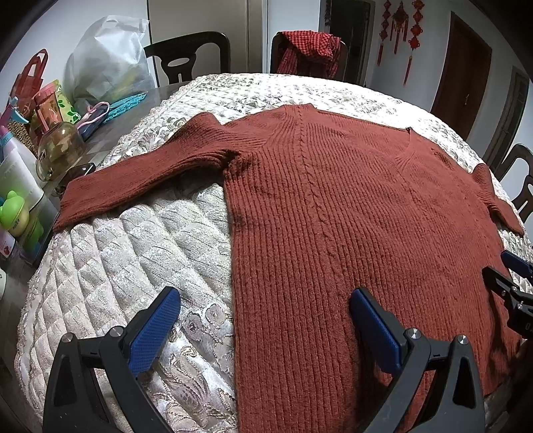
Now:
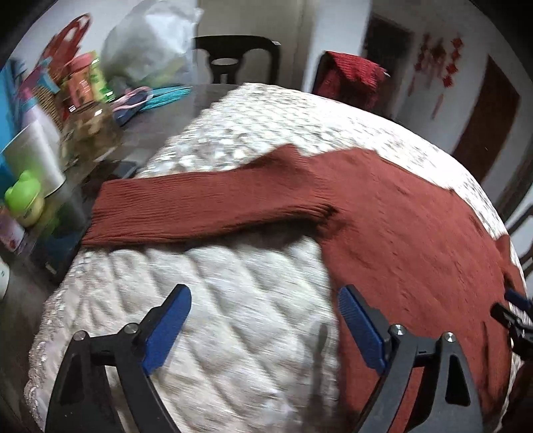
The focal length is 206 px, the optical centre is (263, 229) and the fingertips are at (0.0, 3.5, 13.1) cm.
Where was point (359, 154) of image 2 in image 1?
[290, 110]
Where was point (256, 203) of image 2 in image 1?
[168, 164]
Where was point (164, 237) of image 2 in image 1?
[103, 206]
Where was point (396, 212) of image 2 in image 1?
[325, 149]
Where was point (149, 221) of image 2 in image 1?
[95, 199]
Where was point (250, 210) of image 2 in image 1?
[161, 170]
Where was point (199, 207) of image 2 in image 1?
[130, 180]
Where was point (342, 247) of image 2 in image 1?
[245, 184]
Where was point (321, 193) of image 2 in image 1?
[227, 143]
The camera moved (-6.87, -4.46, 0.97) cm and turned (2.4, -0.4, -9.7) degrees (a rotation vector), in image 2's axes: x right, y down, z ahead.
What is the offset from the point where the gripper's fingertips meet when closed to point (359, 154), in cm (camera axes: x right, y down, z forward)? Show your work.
Match in image 1: (290, 110)
Lens distortion: too large to triangulate
Depth by eye ≈ 24.9 cm
Right of the camera ≈ 13.4 cm
Down from the camera ≈ -10.3 cm
From the fingertips = (right, down, depth) − fingertips = (13.4, -10.3, 24.9) − (0.0, 3.5, 13.1) = (13.4, -13.8, 11.8) cm
If I closed now, would that point be between the fingertips? no
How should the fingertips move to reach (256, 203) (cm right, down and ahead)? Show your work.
Match in image 1: (168, 164)
Lens distortion: too large to triangulate
Depth by eye ≈ 15.5 cm
Right of the camera = (x − centre x) × depth / focal length = (256 − 263) × 15.5 / 206 = -0.5 cm
Down from the camera = (y − centre y) × depth / focal length = (203 − 229) × 15.5 / 206 = -2.0 cm
From the fingertips = (right, down, depth) − fingertips = (-0.5, -2.0, 15.5) − (0.0, 3.5, 13.1) = (-0.5, -5.5, 2.4) cm
If I closed now, would that point be between the fingertips? no
